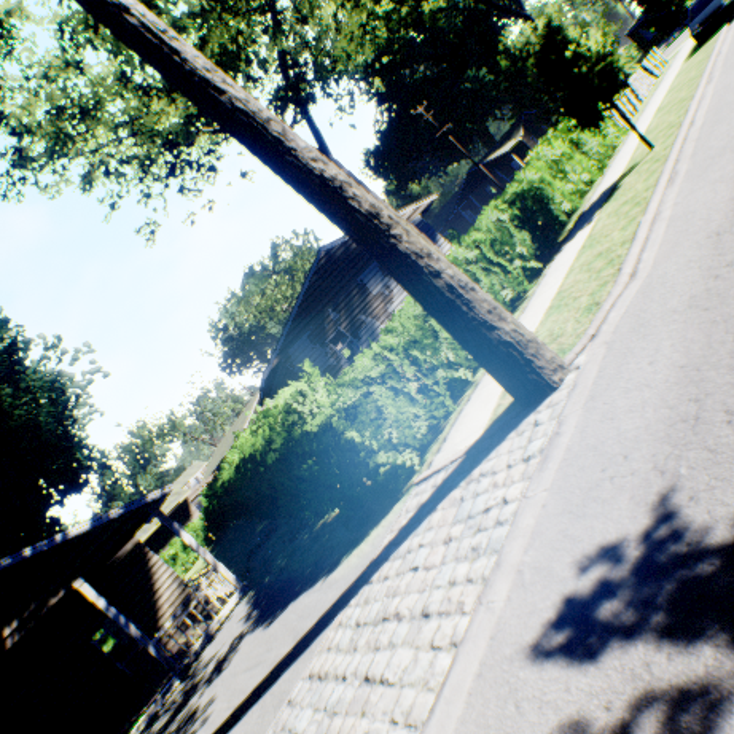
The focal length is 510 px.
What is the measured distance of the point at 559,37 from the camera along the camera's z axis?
14279 mm

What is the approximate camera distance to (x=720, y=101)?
1296 centimetres

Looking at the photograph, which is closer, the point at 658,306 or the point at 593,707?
the point at 593,707

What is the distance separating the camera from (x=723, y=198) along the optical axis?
7.87m

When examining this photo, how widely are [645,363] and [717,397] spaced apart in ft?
4.74

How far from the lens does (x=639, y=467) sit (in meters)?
4.49

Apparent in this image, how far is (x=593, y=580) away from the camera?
3.88m

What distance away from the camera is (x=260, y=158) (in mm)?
7278

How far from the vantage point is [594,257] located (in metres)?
10.8

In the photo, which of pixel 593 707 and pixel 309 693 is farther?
pixel 309 693

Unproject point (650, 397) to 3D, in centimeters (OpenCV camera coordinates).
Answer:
(279, 31, 522)

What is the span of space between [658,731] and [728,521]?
4.52 ft

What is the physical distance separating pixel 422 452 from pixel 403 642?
5310 millimetres

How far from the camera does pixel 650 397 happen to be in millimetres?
5222

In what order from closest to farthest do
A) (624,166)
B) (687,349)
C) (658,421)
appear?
(658,421) → (687,349) → (624,166)

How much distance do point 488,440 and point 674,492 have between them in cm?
389

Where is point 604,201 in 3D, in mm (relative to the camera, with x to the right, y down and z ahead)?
(6480, -4531, 14597)

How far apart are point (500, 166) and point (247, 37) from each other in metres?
53.0

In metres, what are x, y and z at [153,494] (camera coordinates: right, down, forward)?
(-5.80, 3.46, 13.37)

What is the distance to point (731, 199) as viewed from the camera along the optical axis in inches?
298

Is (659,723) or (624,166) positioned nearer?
(659,723)

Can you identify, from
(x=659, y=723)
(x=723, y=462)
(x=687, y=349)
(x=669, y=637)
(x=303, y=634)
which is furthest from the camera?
(x=303, y=634)

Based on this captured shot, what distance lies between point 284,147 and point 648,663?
22.6ft
